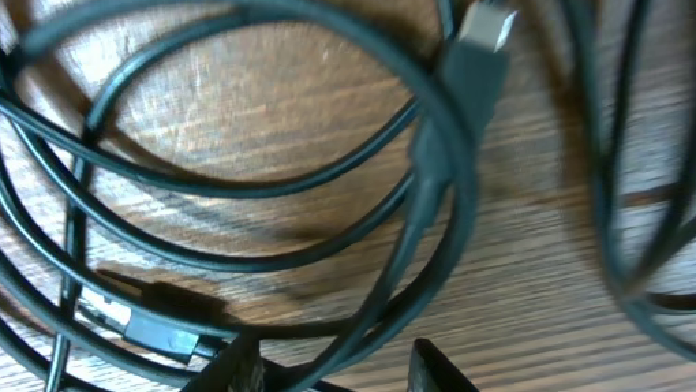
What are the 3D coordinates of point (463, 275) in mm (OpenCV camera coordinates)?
(30, 20, 115)

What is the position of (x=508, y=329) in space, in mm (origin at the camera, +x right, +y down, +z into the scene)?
(45, 37, 124)

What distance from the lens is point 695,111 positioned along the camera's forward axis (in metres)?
0.10

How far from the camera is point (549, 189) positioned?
0.11m

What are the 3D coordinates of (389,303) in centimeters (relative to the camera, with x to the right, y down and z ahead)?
(1.0, 2.7, 11.0)

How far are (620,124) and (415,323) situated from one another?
69 millimetres

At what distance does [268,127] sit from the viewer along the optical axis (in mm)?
94

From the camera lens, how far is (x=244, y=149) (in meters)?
0.10

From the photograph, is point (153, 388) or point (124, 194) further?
point (153, 388)

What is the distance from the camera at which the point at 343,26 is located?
85 millimetres

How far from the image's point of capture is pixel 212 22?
8.4cm

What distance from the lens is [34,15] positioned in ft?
0.27

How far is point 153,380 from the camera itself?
0.11 meters

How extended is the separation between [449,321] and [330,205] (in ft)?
0.16

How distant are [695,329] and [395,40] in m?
0.13

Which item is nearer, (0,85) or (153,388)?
(0,85)

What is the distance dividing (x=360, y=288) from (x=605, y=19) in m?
0.08

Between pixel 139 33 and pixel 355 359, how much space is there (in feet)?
0.29

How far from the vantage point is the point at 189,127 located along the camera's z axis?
0.301 ft

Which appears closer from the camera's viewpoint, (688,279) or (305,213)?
(305,213)

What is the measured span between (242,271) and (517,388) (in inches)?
3.62
